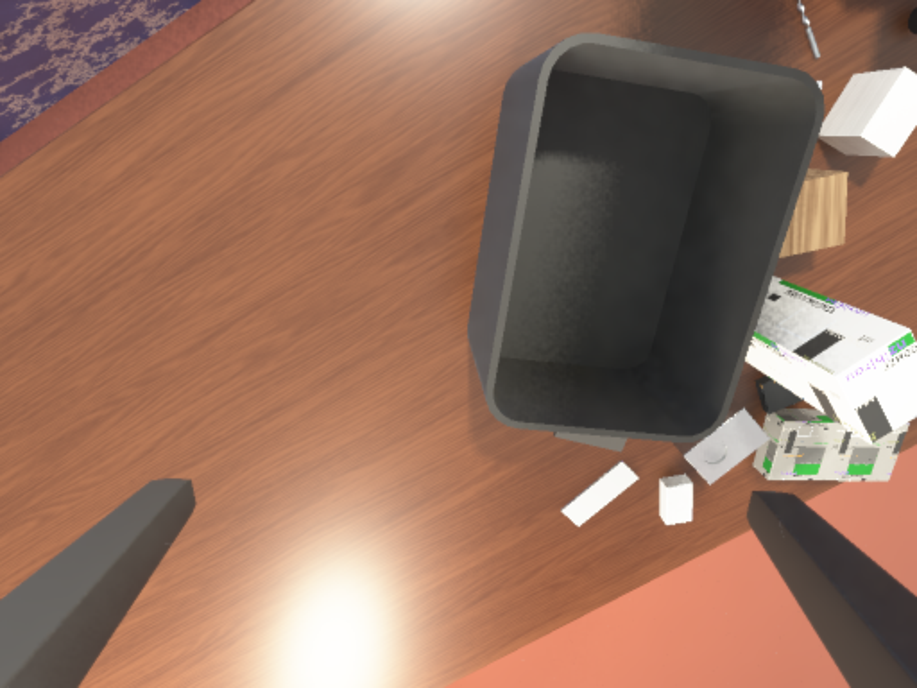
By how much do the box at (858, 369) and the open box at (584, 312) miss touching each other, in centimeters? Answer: roughly 2.4 cm
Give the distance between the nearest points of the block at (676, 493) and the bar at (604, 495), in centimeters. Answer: roughly 2.4 cm
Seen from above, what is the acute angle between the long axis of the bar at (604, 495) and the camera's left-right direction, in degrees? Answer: roughly 43 degrees
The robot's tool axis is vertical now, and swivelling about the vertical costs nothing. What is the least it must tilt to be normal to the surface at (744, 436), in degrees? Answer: roughly 0 degrees
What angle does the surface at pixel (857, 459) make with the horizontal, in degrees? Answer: roughly 0 degrees
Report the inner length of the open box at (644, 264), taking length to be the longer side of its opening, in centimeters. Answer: roughly 24.6 cm
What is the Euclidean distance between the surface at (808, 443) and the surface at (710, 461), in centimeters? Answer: roughly 9.9 cm
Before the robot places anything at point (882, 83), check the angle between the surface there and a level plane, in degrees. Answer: roughly 89 degrees
